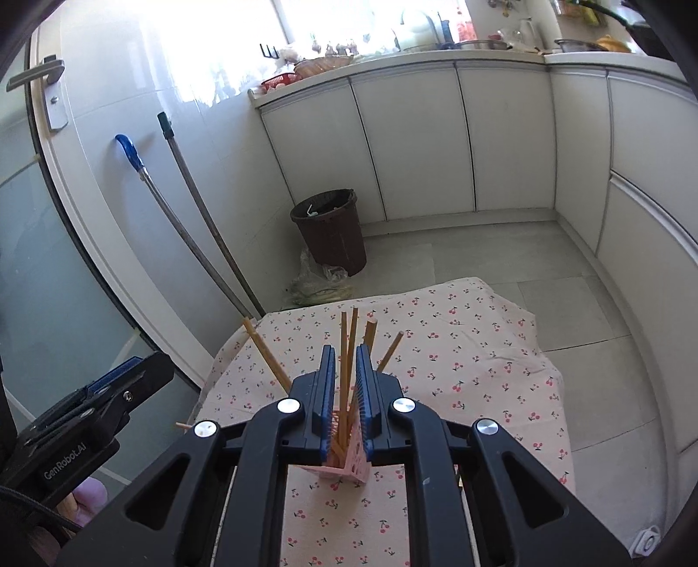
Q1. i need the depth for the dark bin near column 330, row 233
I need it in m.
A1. Somewhere near 0.95 meters.

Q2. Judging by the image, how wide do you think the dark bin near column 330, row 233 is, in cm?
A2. Around 21 centimeters across.

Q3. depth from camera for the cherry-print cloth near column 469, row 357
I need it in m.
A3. About 0.37 meters from the camera.

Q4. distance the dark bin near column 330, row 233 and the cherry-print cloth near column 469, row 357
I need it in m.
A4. Roughly 0.69 meters.

